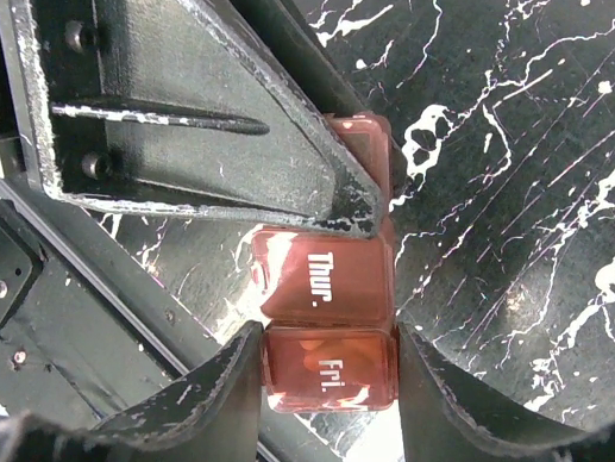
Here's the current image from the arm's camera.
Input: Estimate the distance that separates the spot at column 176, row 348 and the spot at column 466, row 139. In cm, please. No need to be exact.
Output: about 23 cm
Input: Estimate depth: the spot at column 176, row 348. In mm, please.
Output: about 323 mm
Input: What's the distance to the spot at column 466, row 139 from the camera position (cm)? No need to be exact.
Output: about 26 cm
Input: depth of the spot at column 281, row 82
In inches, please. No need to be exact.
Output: about 4 in
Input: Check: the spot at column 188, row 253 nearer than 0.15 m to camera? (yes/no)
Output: no
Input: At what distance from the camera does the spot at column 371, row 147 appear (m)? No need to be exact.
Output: about 0.11 m
